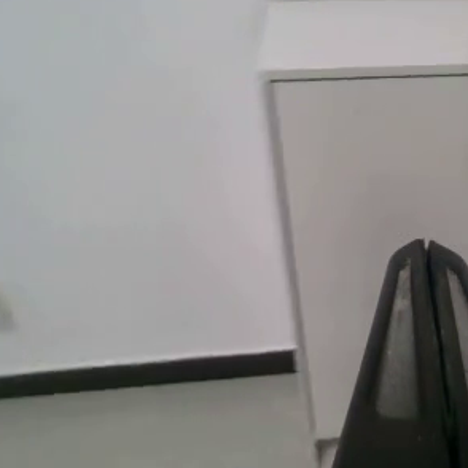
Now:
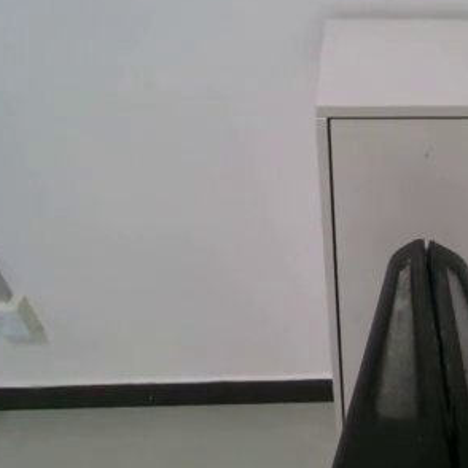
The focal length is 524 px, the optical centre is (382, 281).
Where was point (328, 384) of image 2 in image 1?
[290, 355]
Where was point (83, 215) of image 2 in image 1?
[48, 199]
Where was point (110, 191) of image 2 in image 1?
[73, 174]
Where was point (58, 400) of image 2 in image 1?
[30, 387]
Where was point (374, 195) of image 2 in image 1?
[315, 149]
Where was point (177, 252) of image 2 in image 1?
[141, 231]
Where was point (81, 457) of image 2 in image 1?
[57, 439]
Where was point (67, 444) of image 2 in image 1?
[42, 429]
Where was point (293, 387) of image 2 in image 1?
[261, 360]
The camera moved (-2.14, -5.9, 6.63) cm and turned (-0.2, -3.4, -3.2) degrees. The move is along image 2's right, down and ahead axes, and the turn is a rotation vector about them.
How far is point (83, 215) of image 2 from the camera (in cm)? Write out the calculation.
Same point in image 1: (48, 199)
Lens distortion: small
Corrected for the turn = (48, 199) rotated by (0.2, 3.4, 3.2) degrees = (95, 183)
Parallax in y = 183 - 215 = -32 px
Pixels from centre = 183 - 281 = -98 px
Depth = (focal length × move down - pixels from centre × move ahead) / parallax = (524 × (-5.9) - (-98) × 6.63) / (-32) = (-3091.6 - (-649.74)) / (-32) = -2441.86 / (-32) = 76.3 cm
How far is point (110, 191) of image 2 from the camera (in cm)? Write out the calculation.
Same point in image 1: (73, 174)
Lens distortion: small
Corrected for the turn = (73, 174) rotated by (0.2, 3.4, 3.2) degrees = (120, 160)
Parallax in y = 160 - 191 = -31 px
Pixels from centre = 160 - 281 = -121 px
Depth = (focal length × move down - pixels from centre × move ahead) / parallax = (524 × (-5.9) - (-121) × 6.63) / (-31) = (-3091.6 - (-802.23)) / (-31) = -2289.37 / (-31) = 73.9 cm
